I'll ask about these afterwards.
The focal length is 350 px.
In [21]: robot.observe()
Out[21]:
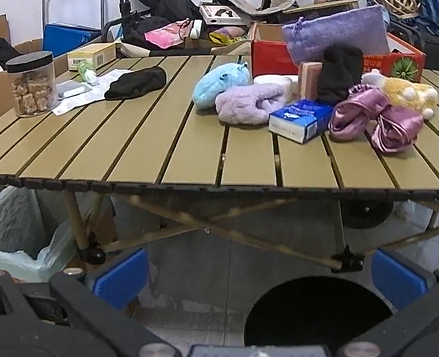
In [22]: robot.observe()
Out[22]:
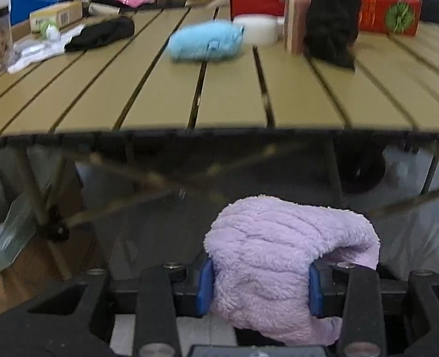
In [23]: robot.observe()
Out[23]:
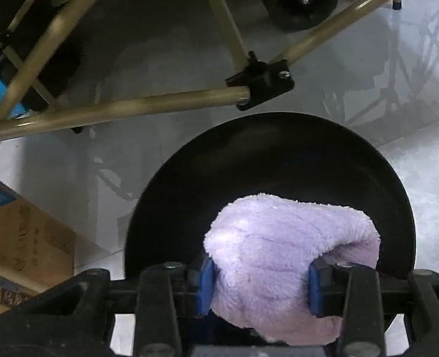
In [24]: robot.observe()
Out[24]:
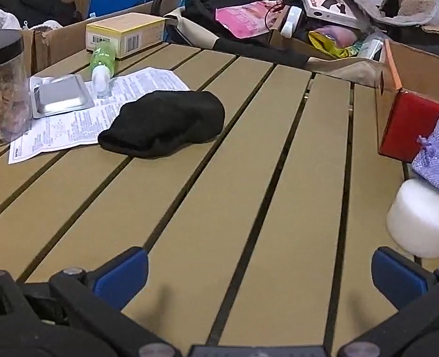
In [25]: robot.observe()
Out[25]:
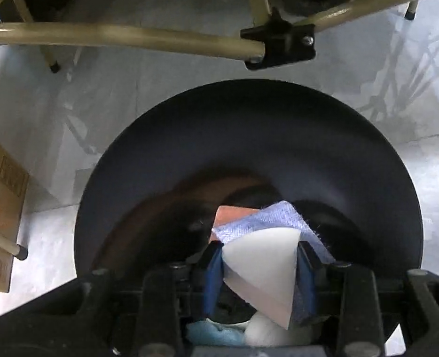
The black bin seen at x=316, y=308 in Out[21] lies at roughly 21.3 in from the camera.
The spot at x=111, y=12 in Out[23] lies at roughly 42.6 in from the camera.
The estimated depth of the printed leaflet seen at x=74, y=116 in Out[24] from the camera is 13.3 in.
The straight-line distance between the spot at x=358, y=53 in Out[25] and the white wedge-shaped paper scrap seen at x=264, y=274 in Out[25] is 24.5 in.
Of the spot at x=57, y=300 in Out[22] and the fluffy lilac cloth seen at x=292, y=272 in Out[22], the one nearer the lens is the spot at x=57, y=300 in Out[22].
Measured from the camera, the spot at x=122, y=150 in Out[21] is 16.2 in away.
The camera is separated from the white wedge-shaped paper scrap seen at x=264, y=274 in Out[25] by 5.4 in.
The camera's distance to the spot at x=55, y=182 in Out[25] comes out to 22.5 in.
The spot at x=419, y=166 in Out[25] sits 19.6 in from the camera.
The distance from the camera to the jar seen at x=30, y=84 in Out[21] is 19.8 in.
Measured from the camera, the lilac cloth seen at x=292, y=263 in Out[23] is 4.6 in away.
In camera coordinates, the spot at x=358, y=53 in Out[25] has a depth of 24.7 in.
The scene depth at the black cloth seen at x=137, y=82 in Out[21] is 22.5 in.
